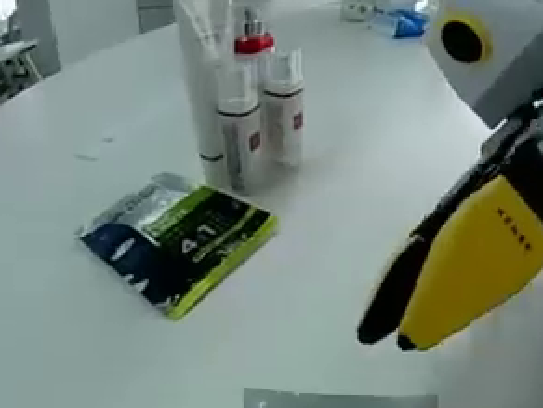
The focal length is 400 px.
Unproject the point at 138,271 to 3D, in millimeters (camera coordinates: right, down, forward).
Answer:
(-105, 48, 292)

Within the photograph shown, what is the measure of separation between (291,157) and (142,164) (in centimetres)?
17.2

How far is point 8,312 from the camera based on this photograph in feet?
0.914

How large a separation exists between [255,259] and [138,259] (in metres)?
0.096

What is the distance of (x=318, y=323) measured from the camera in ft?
0.804

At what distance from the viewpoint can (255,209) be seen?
1.073 feet

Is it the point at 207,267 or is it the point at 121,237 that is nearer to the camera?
the point at 207,267

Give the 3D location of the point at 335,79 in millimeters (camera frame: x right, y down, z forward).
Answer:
(93, -196, 587)

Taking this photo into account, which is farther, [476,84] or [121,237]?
[121,237]

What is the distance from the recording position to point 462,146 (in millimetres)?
414

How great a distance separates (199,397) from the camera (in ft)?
0.692

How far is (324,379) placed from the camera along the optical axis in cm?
21.2

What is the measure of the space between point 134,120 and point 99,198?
180 mm

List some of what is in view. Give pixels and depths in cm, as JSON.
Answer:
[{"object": "green packet", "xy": [179, 239], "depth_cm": 31.2}, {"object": "white counter", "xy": [6, 347], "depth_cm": 25.0}]

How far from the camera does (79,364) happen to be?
23.5 cm

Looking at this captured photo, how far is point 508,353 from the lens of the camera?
0.207m

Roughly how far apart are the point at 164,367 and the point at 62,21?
2.642 m

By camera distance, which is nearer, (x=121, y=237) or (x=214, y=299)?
(x=214, y=299)
